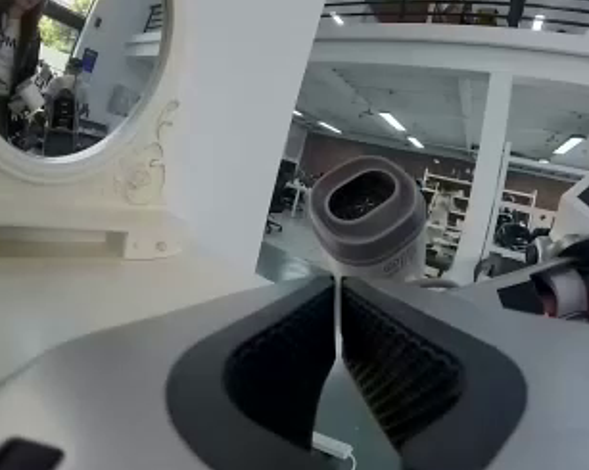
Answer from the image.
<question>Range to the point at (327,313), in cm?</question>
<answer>11.3</answer>
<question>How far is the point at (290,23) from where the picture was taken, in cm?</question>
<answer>98.3</answer>
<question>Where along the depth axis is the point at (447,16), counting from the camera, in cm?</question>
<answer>237.8</answer>
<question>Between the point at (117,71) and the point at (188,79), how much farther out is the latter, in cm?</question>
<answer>12.5</answer>
